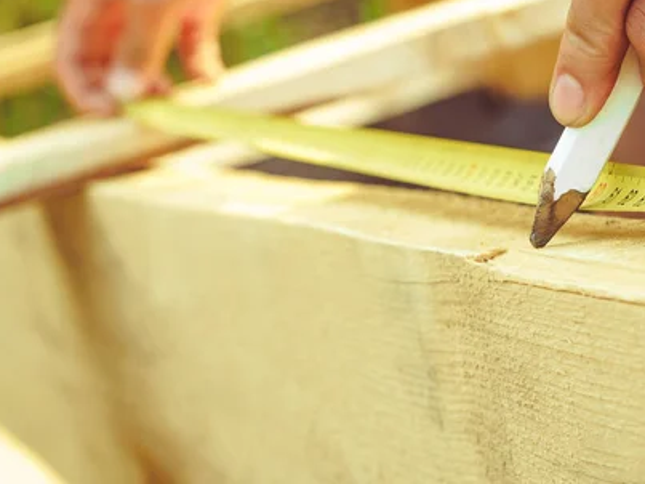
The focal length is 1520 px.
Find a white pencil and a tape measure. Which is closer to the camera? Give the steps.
White pencil: at (584, 156), depth ~ 49.1 cm
Tape measure: at (453, 162), depth ~ 59.1 cm
Compare the depths: 49.1 < 59.1
Closer to the camera: white pencil
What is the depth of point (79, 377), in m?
0.825
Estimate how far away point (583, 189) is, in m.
0.493
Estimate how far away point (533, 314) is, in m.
0.461
